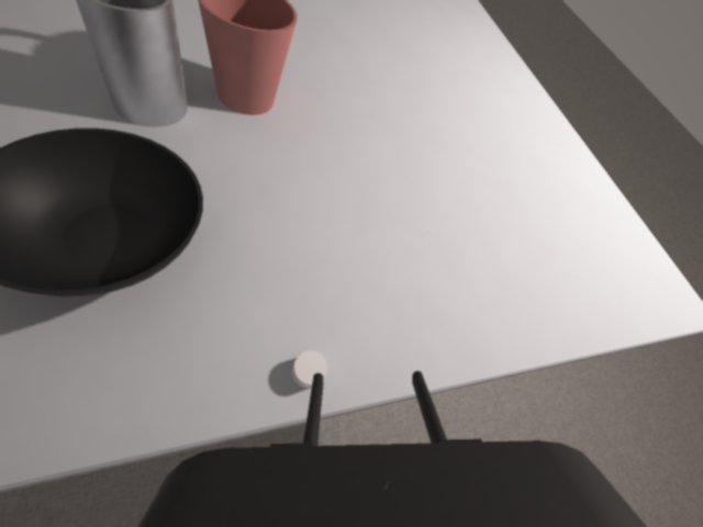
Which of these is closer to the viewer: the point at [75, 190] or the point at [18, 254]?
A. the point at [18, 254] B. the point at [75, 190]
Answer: A.
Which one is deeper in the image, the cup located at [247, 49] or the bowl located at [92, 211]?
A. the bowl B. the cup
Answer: B.
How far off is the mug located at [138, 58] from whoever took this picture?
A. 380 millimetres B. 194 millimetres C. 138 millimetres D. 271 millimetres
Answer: D.
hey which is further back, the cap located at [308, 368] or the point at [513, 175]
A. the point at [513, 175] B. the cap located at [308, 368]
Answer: A.
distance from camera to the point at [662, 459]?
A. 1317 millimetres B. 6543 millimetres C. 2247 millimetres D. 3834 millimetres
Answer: A.
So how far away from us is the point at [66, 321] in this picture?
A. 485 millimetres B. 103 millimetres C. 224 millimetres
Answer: C.
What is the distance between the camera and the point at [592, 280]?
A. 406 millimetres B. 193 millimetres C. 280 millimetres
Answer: A.
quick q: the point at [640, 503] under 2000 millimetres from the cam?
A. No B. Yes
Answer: B.
